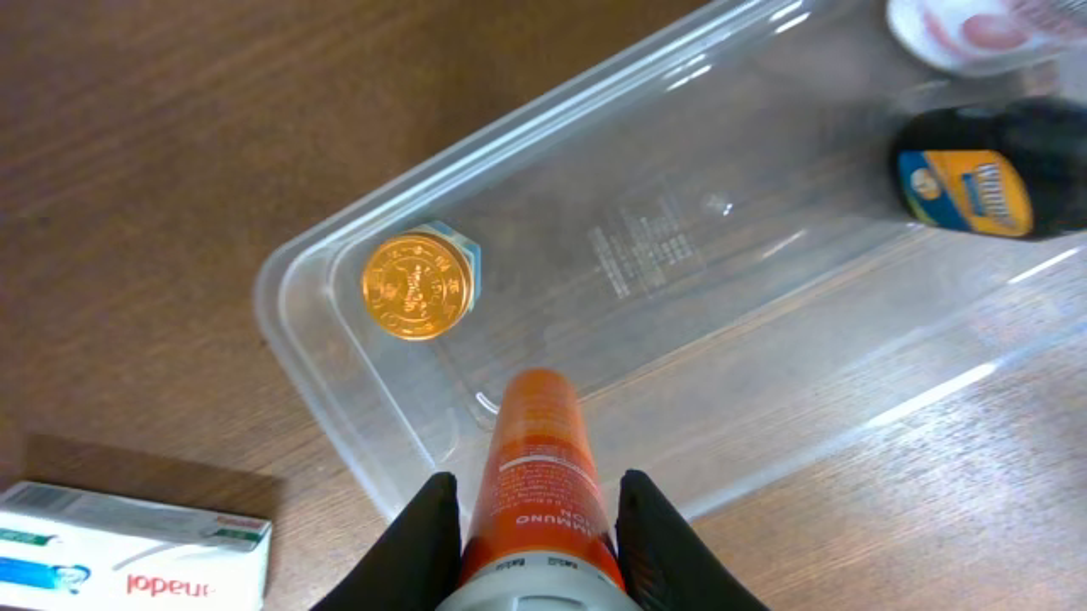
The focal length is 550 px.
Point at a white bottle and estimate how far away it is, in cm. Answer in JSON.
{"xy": [972, 36], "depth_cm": 20.6}
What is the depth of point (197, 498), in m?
0.28
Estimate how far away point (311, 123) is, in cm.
23.9
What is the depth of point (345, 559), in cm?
28.7
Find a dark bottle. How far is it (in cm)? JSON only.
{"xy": [987, 160], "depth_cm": 19.2}
